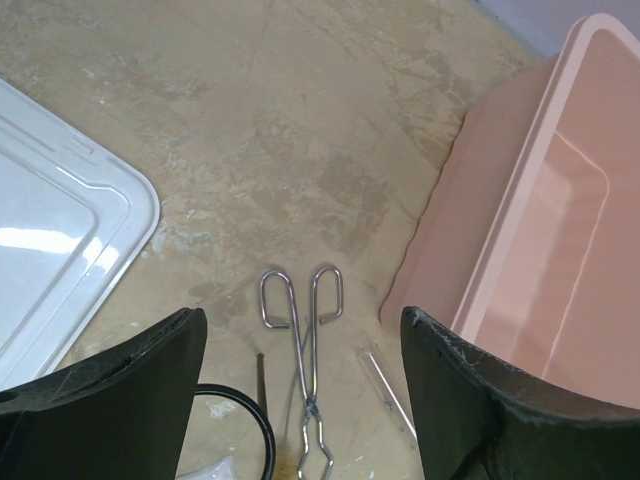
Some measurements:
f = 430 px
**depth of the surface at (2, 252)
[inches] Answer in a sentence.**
From the viewpoint of this photo, the surface at (2, 252) is 11.0in away.

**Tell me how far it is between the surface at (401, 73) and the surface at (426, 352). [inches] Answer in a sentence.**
From the surface at (401, 73) to the surface at (426, 352) it is 14.0in.

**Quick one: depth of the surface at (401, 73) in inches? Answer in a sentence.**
From the look of it, the surface at (401, 73) is 16.2in from the camera.

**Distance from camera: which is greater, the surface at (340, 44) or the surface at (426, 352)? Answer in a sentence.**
Checking the surface at (340, 44) against the surface at (426, 352), the farther from the camera turns out to be the surface at (340, 44).

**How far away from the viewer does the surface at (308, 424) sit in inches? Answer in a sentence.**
The range from the camera to the surface at (308, 424) is 14.5in.

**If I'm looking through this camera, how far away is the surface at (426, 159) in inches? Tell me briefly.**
The surface at (426, 159) lies at roughly 16.5in from the camera.

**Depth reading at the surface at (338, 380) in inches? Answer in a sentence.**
The camera sees the surface at (338, 380) at a depth of 14.9in.

